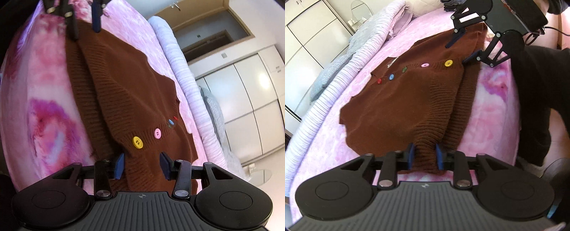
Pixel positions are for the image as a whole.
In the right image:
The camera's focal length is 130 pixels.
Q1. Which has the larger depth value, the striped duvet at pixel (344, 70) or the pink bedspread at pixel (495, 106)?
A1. striped duvet

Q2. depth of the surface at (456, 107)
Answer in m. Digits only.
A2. 0.185

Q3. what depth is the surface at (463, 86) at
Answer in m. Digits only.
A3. 0.210

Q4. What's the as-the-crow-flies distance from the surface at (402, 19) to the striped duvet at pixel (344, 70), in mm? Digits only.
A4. 767

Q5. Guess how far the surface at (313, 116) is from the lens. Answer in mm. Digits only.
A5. 591

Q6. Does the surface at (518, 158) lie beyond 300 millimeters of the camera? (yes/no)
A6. yes

